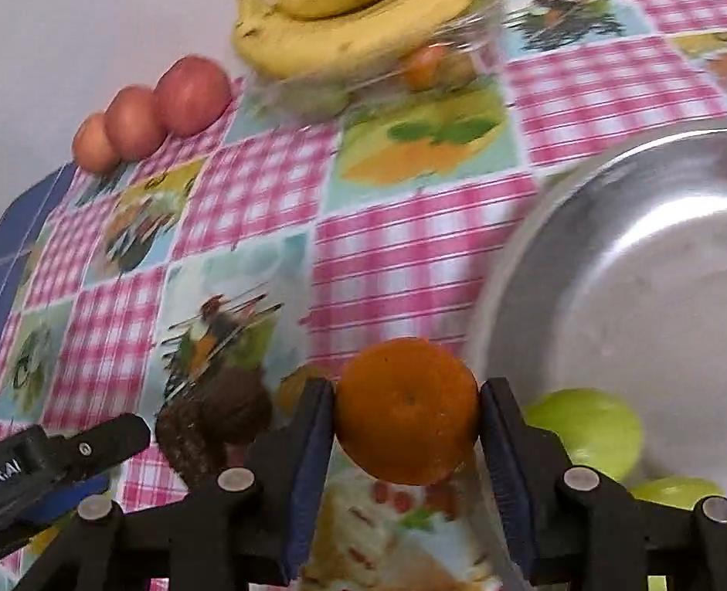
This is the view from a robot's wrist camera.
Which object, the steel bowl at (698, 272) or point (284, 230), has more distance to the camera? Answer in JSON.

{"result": "point (284, 230)"}

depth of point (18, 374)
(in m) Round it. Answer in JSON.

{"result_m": 0.36}

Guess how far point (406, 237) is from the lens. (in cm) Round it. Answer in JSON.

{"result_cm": 24}

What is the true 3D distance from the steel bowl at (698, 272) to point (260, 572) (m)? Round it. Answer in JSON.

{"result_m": 0.20}

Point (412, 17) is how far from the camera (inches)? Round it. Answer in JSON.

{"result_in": 10}

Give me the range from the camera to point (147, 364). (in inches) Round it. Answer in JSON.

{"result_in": 11}

